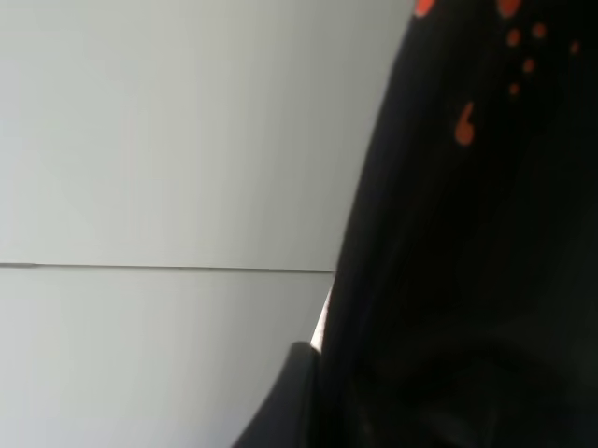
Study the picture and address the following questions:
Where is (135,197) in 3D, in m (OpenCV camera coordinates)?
(-0.154, -0.023, 0.539)

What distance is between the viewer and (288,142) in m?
0.589

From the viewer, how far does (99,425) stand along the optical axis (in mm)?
647

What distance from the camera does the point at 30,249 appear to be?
1.682 ft

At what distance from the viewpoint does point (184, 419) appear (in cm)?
70.2

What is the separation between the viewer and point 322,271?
0.679m

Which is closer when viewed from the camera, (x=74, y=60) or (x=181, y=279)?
(x=74, y=60)

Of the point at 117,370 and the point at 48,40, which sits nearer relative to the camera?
the point at 48,40

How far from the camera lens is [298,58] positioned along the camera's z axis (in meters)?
0.552

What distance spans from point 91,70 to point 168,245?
0.624 feet

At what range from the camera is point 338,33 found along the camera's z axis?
559mm

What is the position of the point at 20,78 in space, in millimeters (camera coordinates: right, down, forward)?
(-215, -111, 445)

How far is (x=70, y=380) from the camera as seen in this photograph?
60.0cm

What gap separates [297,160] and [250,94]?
0.299 feet

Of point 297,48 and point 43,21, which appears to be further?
point 297,48

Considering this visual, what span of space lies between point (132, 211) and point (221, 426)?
332mm

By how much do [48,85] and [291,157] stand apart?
9.50 inches
